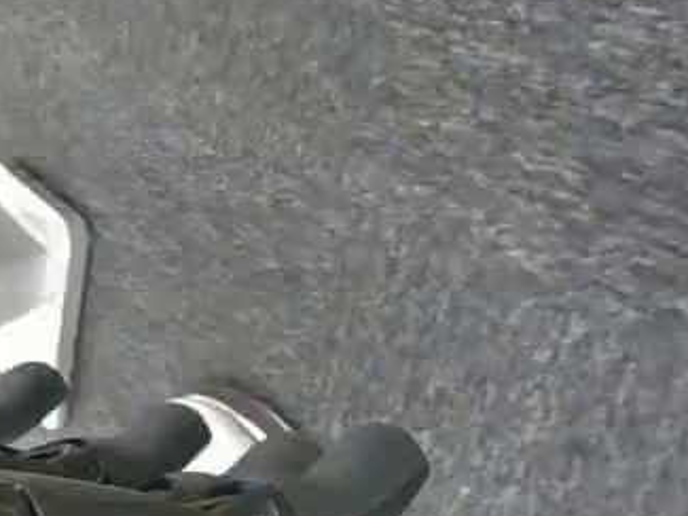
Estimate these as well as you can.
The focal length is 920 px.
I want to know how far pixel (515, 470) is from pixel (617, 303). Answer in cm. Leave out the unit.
15.6

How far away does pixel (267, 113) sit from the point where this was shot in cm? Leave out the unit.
87.4

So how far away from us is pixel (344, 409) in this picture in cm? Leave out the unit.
84.8

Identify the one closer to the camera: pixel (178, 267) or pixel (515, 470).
pixel (515, 470)

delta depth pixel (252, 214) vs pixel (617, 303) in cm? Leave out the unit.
25.1

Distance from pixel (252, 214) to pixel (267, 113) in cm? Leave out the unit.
10.2

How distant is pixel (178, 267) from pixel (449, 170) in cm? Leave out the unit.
37.9

